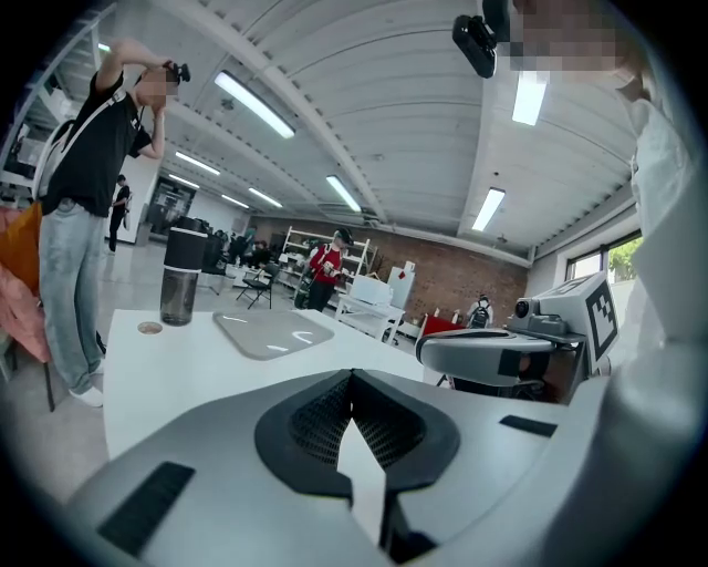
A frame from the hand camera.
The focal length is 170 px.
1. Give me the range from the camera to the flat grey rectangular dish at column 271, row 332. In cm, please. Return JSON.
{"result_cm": 46.7}
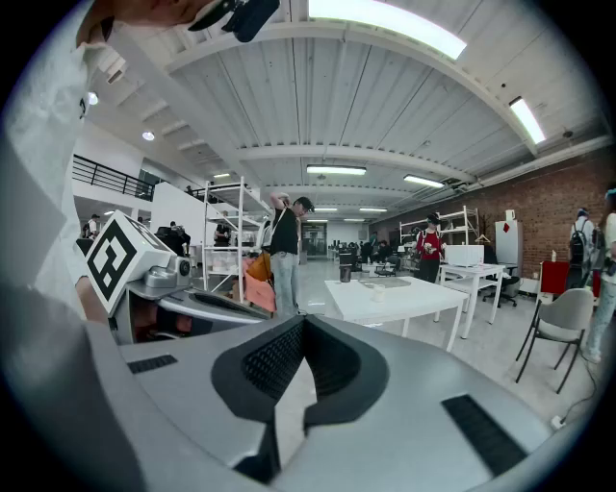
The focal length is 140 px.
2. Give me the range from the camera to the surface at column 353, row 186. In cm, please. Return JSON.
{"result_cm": 444.3}
